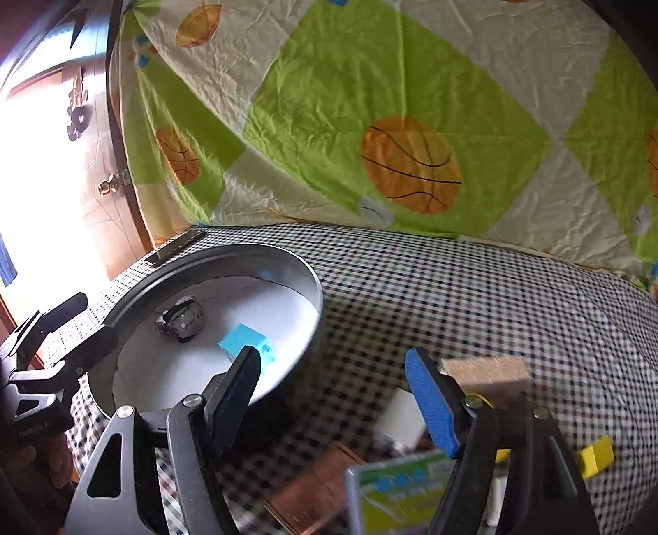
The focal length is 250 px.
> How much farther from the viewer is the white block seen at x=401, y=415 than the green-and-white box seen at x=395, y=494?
0.051 metres
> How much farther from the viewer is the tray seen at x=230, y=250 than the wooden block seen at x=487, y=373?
0.167 metres
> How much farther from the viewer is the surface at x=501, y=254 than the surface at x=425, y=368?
0.265 metres
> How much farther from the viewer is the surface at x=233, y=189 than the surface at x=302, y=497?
0.370 metres
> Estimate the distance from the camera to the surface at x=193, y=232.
0.553 metres
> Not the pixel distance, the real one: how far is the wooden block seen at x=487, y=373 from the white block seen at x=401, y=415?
0.073 metres
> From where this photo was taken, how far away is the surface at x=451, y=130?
0.281 metres
